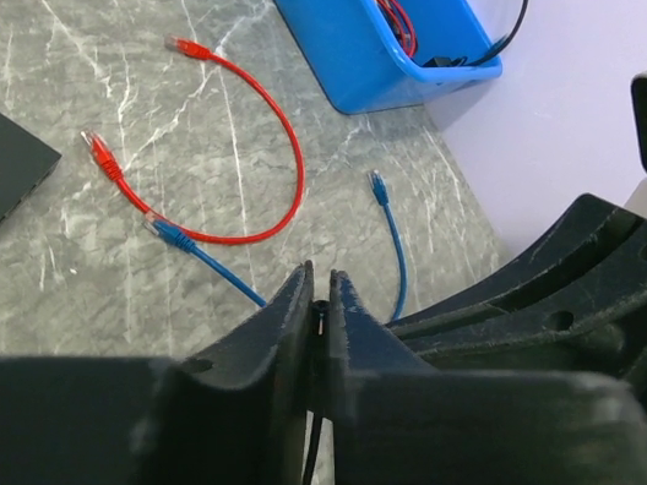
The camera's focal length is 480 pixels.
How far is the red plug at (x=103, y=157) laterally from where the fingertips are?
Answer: Left: 0.173 metres
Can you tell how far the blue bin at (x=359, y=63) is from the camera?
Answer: 0.542 metres
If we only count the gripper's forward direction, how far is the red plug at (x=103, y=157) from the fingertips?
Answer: 0.178 metres
